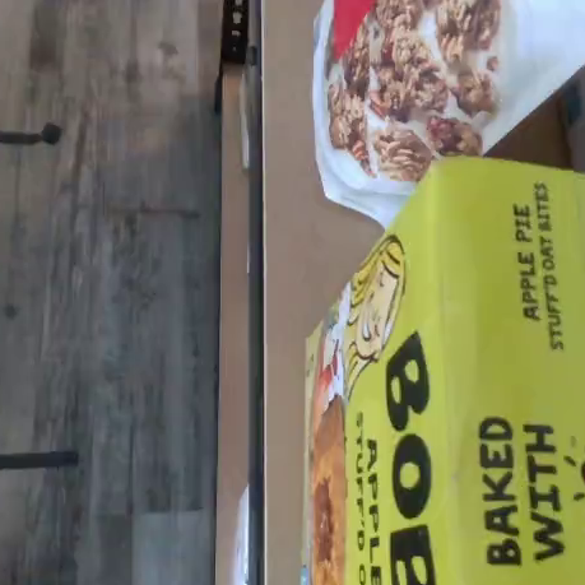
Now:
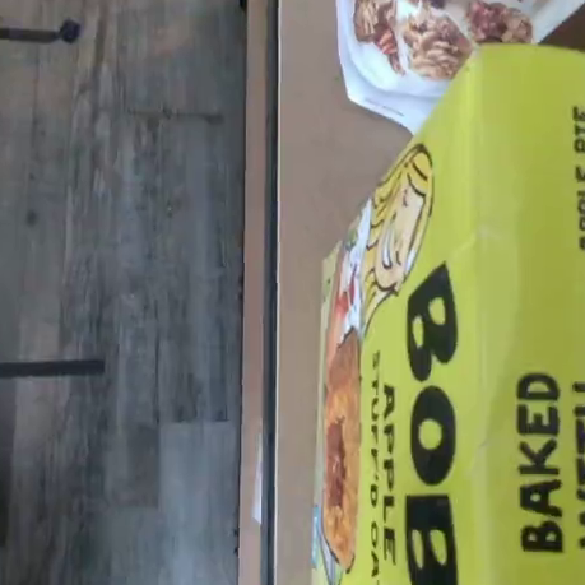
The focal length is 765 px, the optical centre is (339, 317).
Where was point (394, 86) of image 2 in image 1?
[366, 186]
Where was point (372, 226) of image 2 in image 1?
[352, 305]
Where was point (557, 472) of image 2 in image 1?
[514, 498]
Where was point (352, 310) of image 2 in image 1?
[335, 379]
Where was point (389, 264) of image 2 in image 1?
[368, 336]
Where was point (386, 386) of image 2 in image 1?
[370, 441]
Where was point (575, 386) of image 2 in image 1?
[525, 428]
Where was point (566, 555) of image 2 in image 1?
[524, 567]
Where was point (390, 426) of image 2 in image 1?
[374, 475]
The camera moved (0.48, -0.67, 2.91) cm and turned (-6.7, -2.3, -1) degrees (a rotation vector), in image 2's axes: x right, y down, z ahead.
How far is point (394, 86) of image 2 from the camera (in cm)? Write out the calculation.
Match in image 1: (366, 186)
Lens distortion: small
Corrected for the turn = (366, 186) rotated by (6.7, 2.3, 1) degrees = (401, 92)
Parallax in x = 401 - 394 = 7 px, too small to triangulate
Depth ≈ 27.8 cm
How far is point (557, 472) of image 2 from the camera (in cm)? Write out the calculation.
Match in image 1: (514, 498)
Lens distortion: small
Corrected for the turn = (514, 498) rotated by (6.7, 2.3, 1) degrees = (540, 410)
Parallax in y = 410 - 472 = -62 px
Pixels from centre = 410 - 317 = 93 px
Depth = (focal length × move down - pixels from centre × move ahead) / parallax = (765 × (-0.67) - 93 × 2.91) / (-62) = (-512.55 - 270.63) / (-62) = -783.18 / (-62) = 12.6 cm
